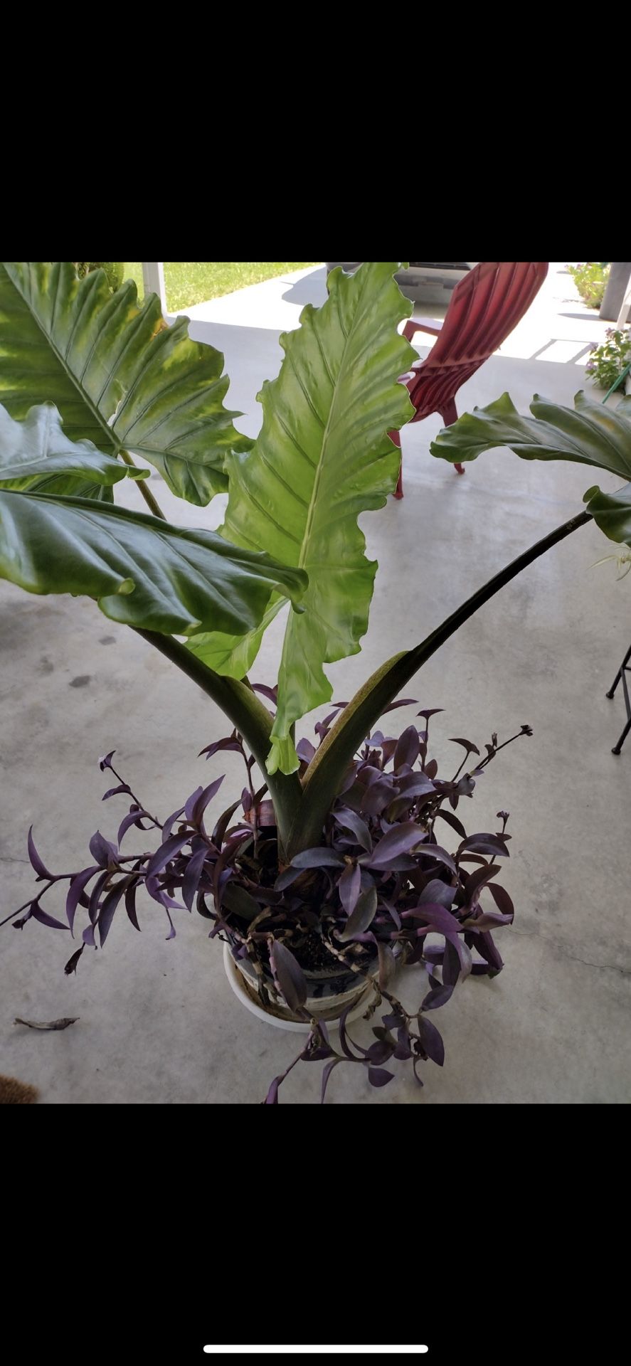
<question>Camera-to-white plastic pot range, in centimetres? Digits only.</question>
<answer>173</answer>
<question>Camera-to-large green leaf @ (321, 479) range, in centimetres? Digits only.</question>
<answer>133</answer>
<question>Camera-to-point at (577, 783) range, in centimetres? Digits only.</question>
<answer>238</answer>
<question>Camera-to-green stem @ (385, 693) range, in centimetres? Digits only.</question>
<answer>144</answer>
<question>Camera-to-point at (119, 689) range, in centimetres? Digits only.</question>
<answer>263</answer>
